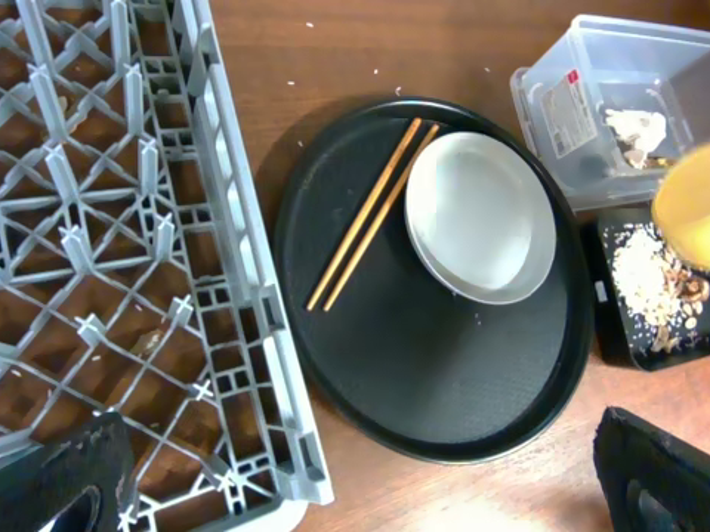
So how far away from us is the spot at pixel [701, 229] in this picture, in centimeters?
Maybe 39.5 centimeters.
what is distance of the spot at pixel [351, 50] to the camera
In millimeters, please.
512 millimeters, roughly.
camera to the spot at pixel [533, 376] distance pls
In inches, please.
Roughly 19.5 inches from the viewpoint.
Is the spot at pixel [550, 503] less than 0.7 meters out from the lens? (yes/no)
yes
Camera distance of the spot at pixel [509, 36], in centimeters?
Depth: 62.3 centimeters.
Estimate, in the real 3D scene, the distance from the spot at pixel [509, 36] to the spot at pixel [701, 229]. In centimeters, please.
~36.6 centimeters
